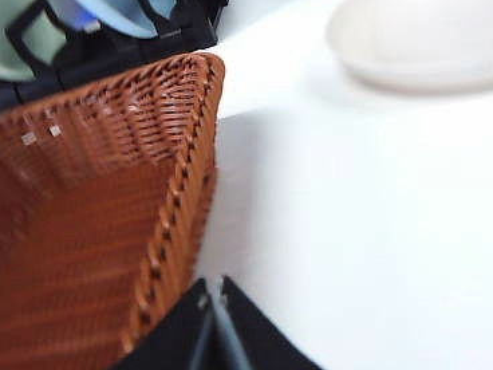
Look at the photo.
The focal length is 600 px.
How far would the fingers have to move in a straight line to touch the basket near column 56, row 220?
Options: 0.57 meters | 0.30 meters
0.30 meters
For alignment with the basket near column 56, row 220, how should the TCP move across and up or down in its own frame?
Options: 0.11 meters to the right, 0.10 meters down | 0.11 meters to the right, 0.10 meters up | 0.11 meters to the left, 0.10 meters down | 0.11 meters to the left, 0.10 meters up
0.11 meters to the left, 0.10 meters down
